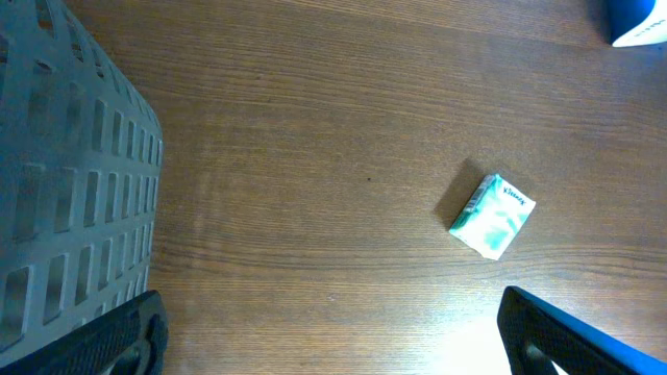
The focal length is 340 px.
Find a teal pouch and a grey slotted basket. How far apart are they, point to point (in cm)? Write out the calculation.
Teal pouch: at (490, 222), depth ≈ 34.1 cm
Grey slotted basket: at (81, 133), depth ≈ 14.9 cm
Offset across the image ≈ 27.6 cm
Depth offset = 34.1 - 14.9 = 19.2 cm
Distance = sqrt(offset across the image^2 + depth offset^2) = sqrt(27.6^2 + 19.2^2) = 33.6 cm
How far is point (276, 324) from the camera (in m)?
0.338
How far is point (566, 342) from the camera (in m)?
0.068
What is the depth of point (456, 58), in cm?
37.1
